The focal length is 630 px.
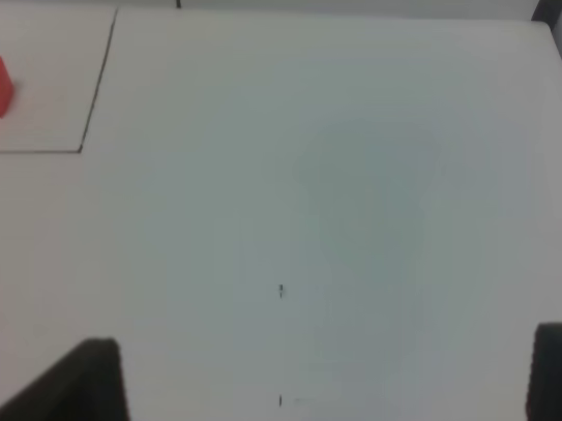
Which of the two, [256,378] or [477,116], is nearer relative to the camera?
[256,378]

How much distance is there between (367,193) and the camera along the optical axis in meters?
0.543

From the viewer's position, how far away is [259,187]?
543 millimetres

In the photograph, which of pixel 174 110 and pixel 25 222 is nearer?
pixel 25 222

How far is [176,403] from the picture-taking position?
423 mm

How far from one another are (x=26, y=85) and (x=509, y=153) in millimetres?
459

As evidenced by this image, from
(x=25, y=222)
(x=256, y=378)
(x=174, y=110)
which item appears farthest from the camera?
(x=174, y=110)

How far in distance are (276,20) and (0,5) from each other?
11.63 inches

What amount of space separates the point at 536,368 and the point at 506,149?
19.82 inches

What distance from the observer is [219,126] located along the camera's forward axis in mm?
588

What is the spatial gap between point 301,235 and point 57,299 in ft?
0.623

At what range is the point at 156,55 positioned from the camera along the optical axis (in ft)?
2.126

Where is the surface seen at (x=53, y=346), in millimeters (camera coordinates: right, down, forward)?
(-157, 94, 446)

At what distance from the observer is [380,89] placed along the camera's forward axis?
630 millimetres

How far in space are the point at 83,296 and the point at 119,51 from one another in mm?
289

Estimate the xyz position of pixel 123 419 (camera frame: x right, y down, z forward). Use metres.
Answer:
(-0.029, 0.039, 0.121)

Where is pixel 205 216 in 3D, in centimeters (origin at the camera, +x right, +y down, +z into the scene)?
(-6.2, 0.5, 52.2)

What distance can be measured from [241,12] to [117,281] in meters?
0.359

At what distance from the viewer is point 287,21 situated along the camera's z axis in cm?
69.4

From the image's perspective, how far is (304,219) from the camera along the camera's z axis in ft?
1.716

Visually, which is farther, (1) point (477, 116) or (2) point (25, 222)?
(1) point (477, 116)

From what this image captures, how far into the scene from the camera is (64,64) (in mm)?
633

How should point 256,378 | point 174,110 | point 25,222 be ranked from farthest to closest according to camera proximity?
point 174,110, point 25,222, point 256,378
